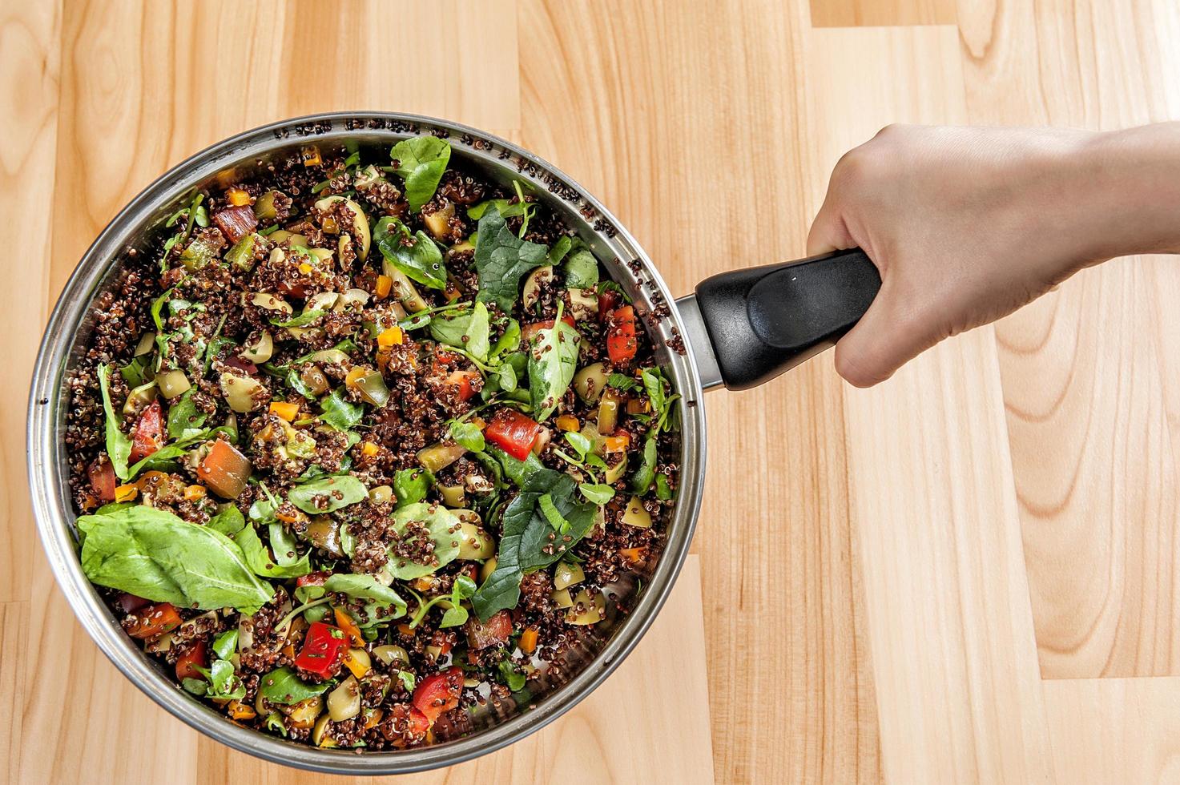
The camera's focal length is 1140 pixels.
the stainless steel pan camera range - 40.7 cm
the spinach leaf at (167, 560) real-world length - 6.9 cm
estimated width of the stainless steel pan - 22.7 cm
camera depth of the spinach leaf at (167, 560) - 38.5 cm
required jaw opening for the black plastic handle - 3.6 cm
